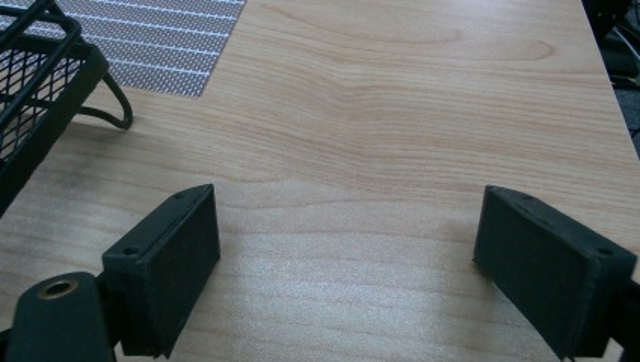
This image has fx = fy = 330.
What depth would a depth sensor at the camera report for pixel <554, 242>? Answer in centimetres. 6.3
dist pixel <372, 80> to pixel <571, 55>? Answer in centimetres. 9.7
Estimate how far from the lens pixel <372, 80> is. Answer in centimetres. 14.0
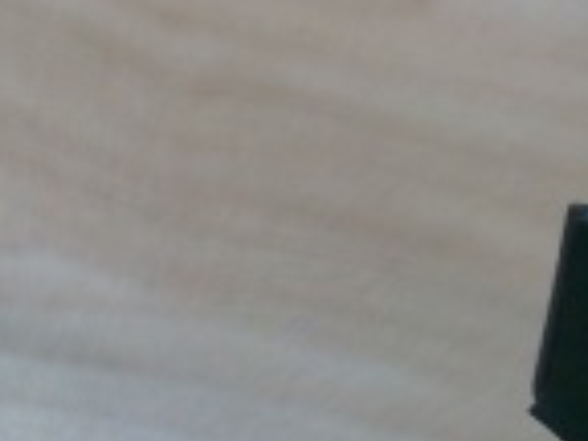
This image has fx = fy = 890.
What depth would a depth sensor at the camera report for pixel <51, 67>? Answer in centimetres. 17.9
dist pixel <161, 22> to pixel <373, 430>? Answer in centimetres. 9.5
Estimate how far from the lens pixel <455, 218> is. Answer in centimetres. 18.7
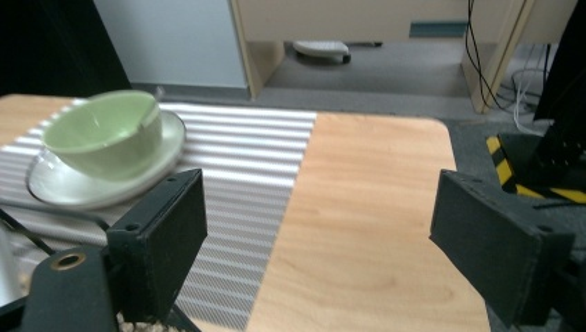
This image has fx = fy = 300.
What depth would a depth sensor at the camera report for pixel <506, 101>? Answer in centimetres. 139.0
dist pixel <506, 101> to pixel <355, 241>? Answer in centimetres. 151.0
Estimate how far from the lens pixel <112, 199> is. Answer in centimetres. 30.8
